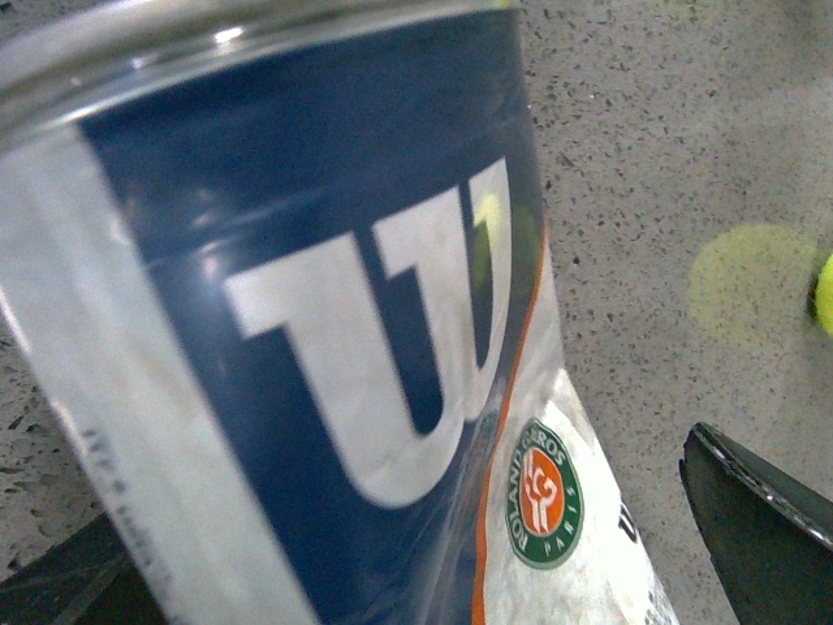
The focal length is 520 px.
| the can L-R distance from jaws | left 3.0 centimeters |
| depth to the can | 8.3 centimeters |
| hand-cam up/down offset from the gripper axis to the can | up 3.2 centimeters |
